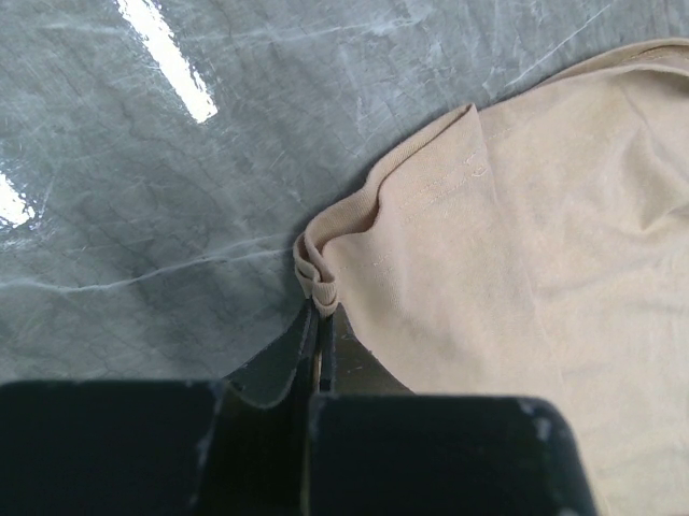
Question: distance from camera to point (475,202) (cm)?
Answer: That's 18.2 centimetres.

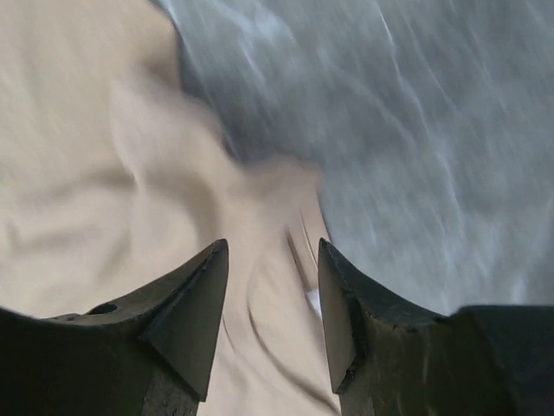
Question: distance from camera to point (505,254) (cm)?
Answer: That's 19.5 centimetres.

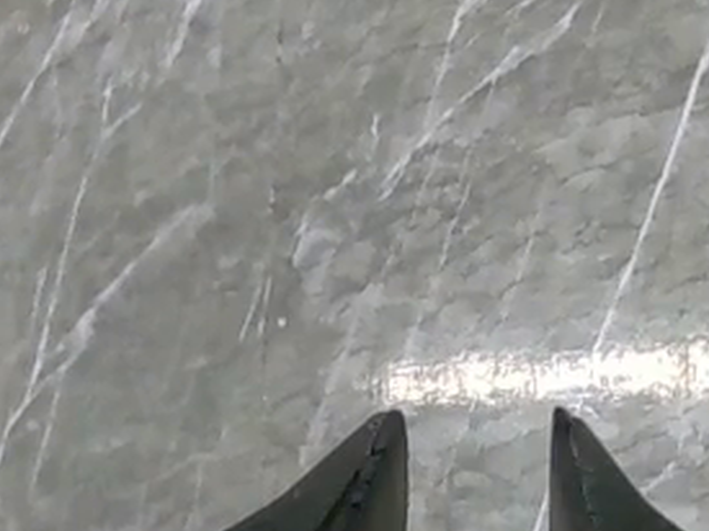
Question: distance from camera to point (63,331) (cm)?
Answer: That's 50.9 centimetres.

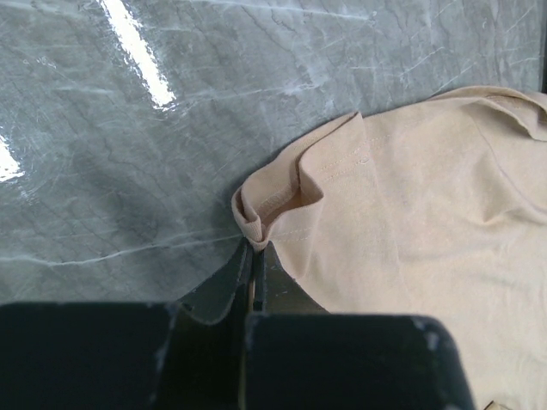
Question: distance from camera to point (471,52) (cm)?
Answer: That's 21.6 centimetres.

